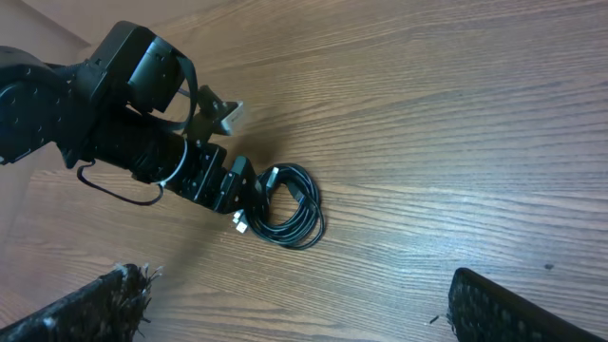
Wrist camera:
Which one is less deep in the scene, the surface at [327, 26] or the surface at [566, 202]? The surface at [566, 202].
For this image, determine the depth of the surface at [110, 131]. Roughly 10.5 in.
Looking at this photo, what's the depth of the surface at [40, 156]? Roughly 32.7 in.
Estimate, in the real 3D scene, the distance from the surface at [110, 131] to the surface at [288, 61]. Roughly 12.4 in.
